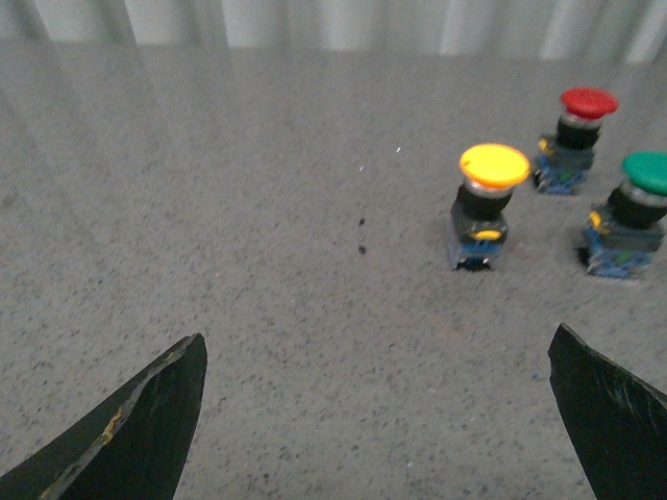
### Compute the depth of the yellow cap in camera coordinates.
Approximately 23.4 centimeters.

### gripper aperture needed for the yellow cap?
Approximately 3.8 centimeters.

